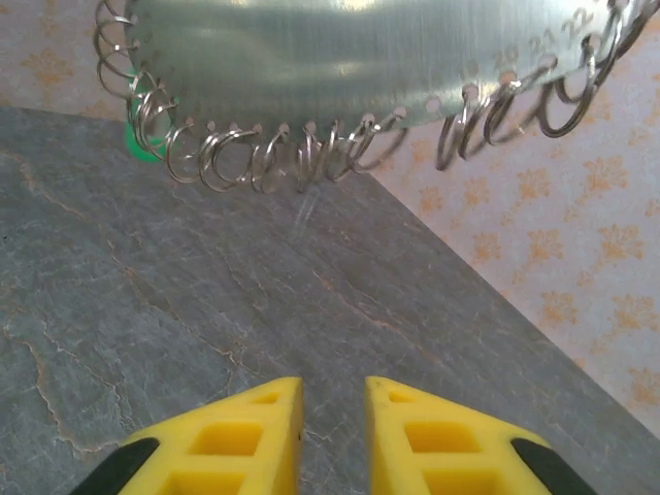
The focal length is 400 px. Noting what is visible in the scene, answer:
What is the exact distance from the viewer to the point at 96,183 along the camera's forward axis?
1.508ft

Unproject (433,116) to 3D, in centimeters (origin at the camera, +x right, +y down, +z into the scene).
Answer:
(2.8, -3.6, 11.2)

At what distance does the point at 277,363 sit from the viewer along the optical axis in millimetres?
356

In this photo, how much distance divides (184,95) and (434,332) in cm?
41.7

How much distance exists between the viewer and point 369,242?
60.4 centimetres

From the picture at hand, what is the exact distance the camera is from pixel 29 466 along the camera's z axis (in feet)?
0.747

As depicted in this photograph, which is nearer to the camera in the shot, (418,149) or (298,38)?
(298,38)

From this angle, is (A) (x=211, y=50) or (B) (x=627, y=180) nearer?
(A) (x=211, y=50)

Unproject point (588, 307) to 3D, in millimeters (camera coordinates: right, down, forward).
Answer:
(357, 89, 561)

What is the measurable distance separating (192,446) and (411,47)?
4.26 inches

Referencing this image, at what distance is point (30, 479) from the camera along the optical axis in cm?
22.4

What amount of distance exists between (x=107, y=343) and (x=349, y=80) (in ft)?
0.941

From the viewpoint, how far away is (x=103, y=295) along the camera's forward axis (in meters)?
0.341

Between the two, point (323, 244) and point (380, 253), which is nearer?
point (323, 244)

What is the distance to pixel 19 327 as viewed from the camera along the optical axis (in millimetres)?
289

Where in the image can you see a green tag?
[149, 156]

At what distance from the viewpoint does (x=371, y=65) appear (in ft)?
0.379

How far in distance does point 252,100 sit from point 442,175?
648mm
